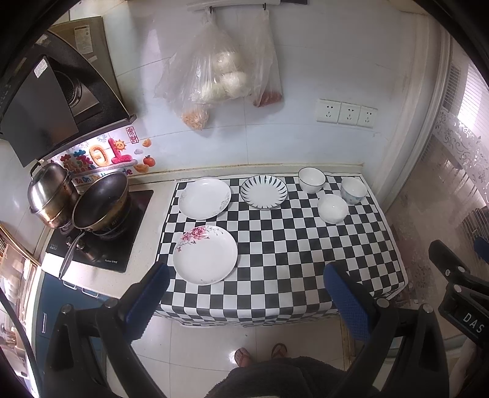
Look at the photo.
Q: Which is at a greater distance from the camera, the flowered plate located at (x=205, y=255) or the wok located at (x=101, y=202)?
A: wok
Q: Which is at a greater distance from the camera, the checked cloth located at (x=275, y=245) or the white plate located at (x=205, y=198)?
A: white plate
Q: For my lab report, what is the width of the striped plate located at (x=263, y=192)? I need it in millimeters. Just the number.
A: 195
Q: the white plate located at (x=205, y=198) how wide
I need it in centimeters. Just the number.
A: 22.1
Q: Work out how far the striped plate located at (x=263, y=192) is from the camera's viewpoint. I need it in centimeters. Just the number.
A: 74.8
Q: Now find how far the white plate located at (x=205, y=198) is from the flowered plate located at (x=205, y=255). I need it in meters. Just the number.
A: 0.252
